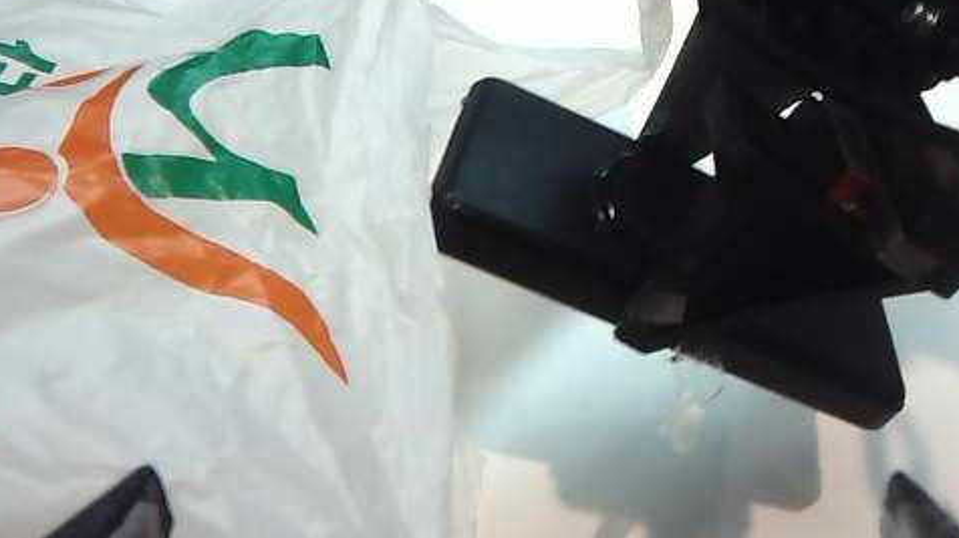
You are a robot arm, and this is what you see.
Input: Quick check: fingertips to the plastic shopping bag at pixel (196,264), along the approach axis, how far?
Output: 69 millimetres
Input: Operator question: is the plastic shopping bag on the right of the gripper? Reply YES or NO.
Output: NO
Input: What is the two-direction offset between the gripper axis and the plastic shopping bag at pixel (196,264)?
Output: left 66 millimetres; down 22 millimetres
